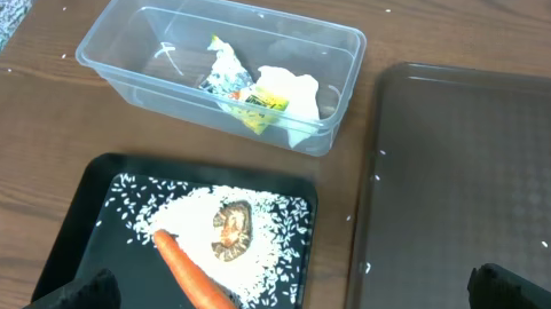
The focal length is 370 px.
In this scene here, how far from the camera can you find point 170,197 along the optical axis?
44.8 cm

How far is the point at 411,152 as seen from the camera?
0.440 m

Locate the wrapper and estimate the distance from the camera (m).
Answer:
[236, 80], 0.488 m

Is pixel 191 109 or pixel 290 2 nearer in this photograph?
pixel 191 109

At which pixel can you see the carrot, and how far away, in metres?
(195, 282), 0.382 metres

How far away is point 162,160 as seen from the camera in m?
0.451

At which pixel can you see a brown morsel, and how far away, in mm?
[231,229], 404 mm

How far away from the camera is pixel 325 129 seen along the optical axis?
37.7 centimetres

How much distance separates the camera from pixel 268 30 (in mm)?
457

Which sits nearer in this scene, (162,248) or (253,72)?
(162,248)

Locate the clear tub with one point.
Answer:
(121, 29)

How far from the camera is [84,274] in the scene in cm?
42.1

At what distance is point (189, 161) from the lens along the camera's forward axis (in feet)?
1.543

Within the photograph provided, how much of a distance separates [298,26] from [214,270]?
0.950 feet

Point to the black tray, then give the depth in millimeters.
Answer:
[99, 247], 432 millimeters

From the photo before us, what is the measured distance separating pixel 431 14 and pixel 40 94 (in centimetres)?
57.4

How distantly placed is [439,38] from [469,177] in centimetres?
21.2

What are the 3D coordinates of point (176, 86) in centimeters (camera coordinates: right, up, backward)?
(-10.4, 7.2, -40.2)

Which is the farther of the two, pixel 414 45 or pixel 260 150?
pixel 414 45

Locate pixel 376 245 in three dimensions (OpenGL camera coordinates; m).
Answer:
(0.110, -0.099, -0.398)

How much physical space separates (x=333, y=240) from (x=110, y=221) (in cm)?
26.0

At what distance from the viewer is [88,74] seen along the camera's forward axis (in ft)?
1.802
